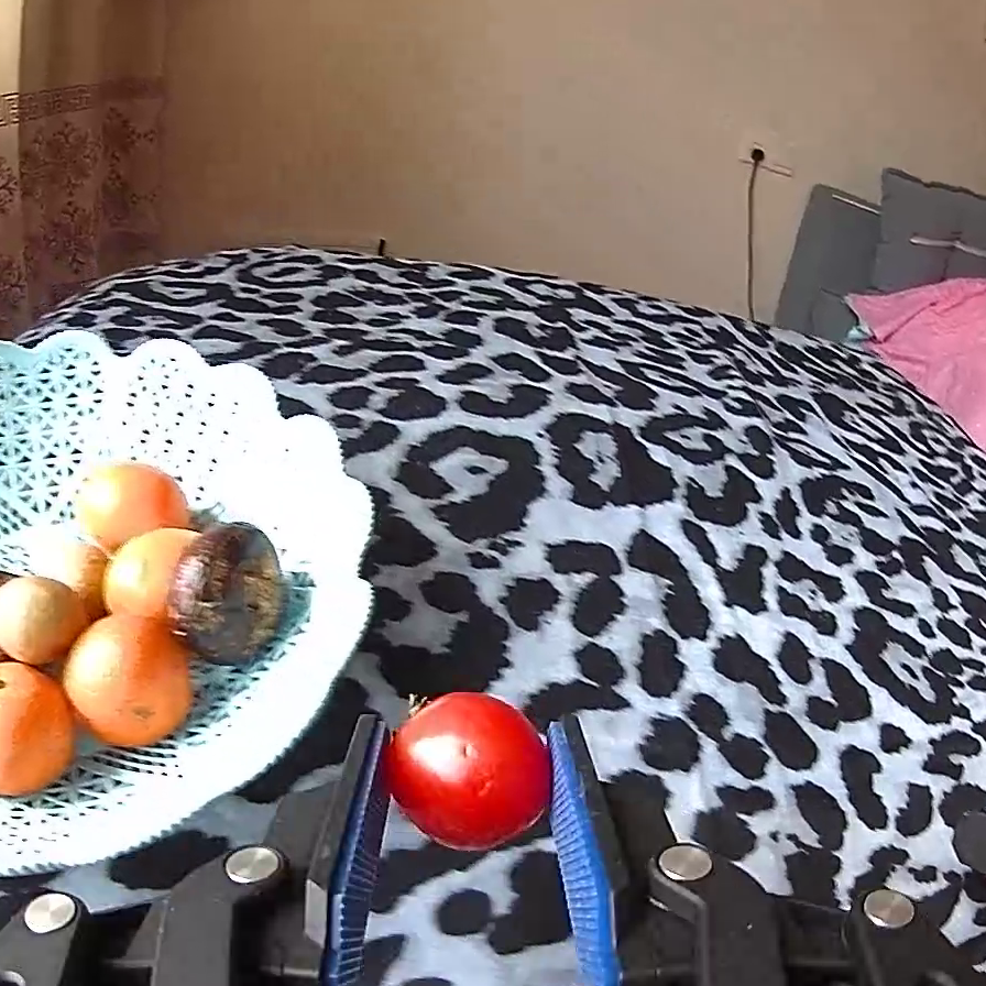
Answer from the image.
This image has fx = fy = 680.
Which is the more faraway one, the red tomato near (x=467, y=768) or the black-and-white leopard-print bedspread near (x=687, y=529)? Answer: the black-and-white leopard-print bedspread
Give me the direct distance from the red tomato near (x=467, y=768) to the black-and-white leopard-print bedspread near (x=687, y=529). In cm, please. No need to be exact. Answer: 23cm
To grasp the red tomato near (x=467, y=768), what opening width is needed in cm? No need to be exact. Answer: 3cm
